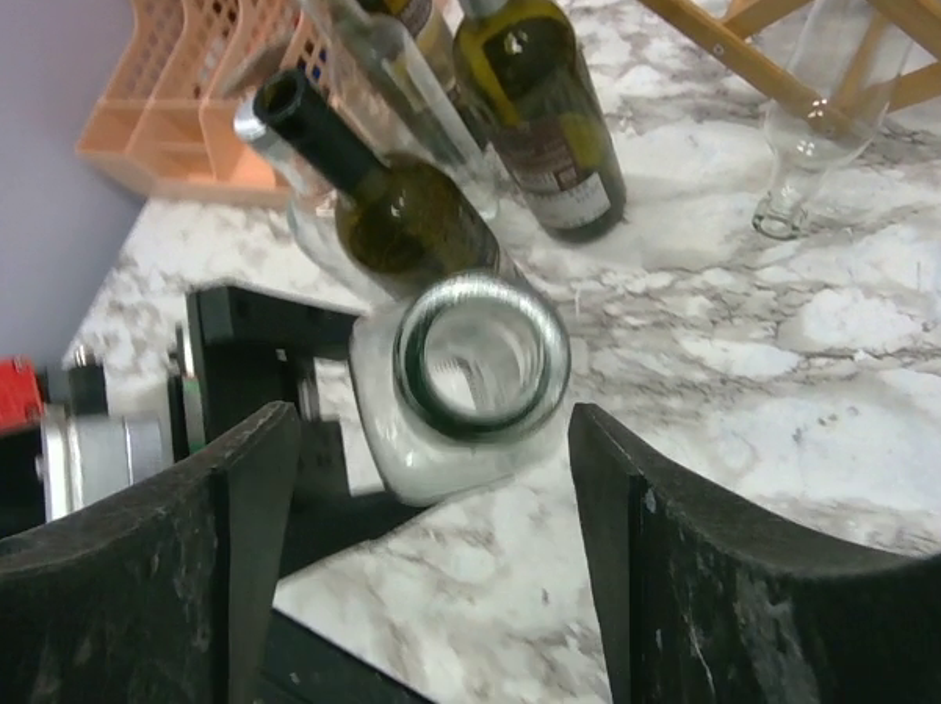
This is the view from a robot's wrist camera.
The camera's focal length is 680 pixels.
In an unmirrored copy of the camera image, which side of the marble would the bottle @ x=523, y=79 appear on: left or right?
left

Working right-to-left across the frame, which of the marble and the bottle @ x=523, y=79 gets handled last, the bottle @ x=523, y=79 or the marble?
the bottle

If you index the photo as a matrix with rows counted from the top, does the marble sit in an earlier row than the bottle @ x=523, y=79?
no

